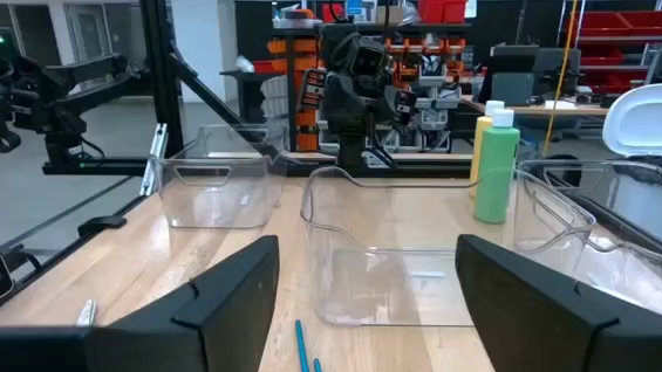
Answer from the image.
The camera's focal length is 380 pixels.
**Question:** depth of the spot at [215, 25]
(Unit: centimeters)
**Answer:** About 448.8 cm.

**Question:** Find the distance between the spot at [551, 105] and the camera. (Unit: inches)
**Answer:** About 85.3 in.

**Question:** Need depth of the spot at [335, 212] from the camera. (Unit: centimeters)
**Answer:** About 60.5 cm.

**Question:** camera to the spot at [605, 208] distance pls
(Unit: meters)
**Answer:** About 0.565 m.

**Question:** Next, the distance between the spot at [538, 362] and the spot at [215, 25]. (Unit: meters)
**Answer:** About 5.037 m.

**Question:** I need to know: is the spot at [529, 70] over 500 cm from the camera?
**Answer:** No.

